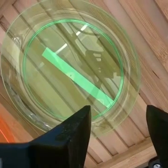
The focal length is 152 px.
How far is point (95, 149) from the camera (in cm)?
18.2
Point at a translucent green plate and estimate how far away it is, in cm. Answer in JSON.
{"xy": [70, 74], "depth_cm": 16.0}
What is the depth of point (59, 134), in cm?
6.3
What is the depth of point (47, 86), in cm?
16.7
